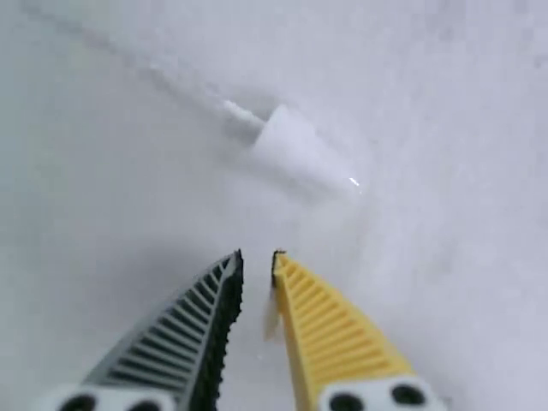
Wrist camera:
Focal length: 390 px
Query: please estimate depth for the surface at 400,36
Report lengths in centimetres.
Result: 14.5 cm.
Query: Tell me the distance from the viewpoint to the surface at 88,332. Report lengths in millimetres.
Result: 191 mm.
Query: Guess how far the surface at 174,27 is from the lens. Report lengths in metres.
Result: 0.151 m.
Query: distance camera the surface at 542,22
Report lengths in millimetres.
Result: 137 mm.
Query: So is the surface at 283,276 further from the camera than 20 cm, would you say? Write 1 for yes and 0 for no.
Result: 0
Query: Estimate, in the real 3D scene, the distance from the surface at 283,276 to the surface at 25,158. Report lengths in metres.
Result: 0.132 m.
